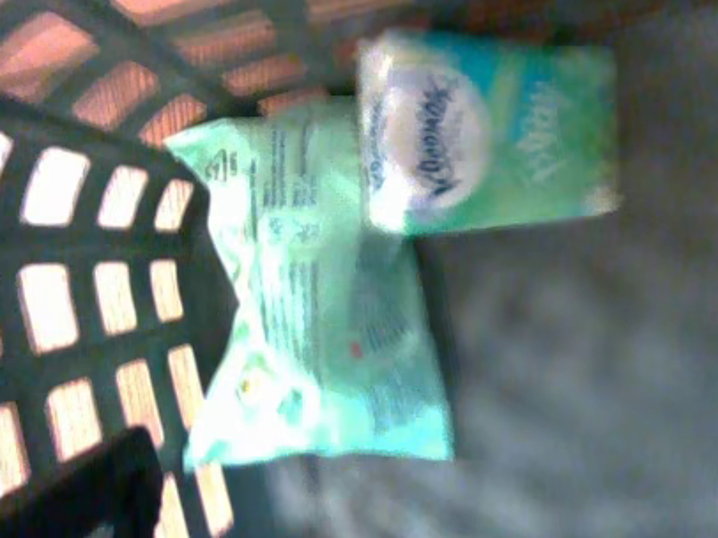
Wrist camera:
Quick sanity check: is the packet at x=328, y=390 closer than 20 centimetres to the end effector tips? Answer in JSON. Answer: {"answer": true}
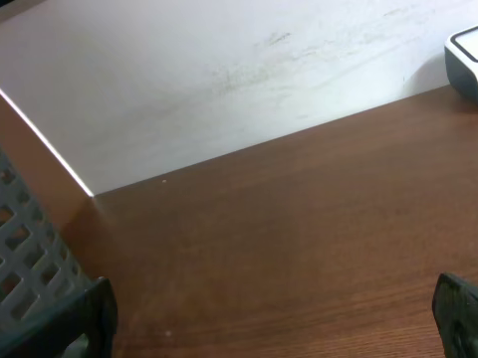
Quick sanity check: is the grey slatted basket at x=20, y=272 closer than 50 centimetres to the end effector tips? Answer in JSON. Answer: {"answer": true}
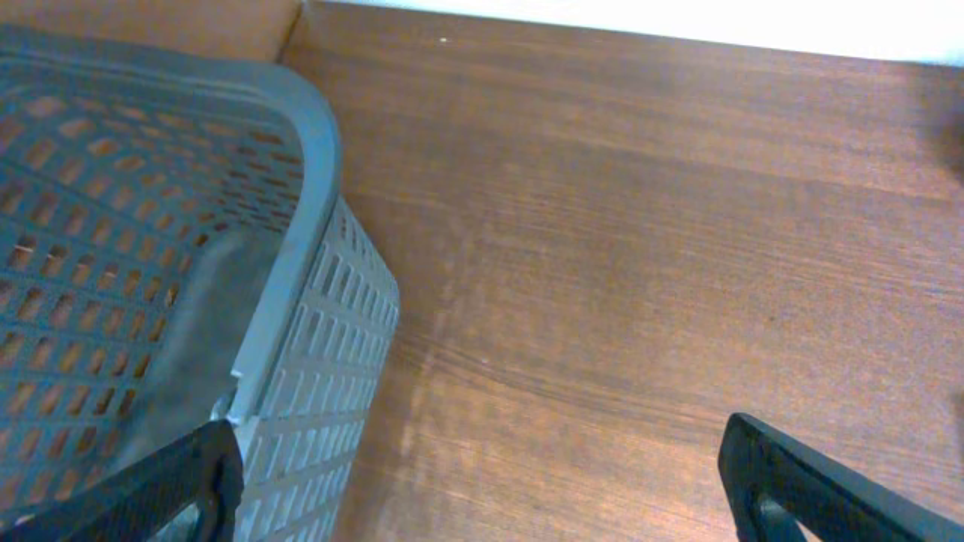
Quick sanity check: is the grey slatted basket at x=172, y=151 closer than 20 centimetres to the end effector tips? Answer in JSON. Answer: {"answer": false}
